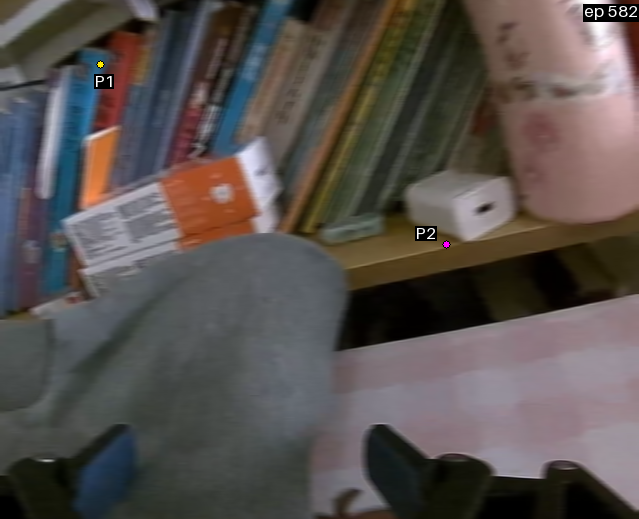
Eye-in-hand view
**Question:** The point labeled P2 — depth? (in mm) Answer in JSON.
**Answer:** {"value_mm": 276}

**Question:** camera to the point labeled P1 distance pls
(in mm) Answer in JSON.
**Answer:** {"value_mm": 331}

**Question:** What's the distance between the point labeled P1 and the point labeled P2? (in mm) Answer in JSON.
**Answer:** {"value_mm": 275}

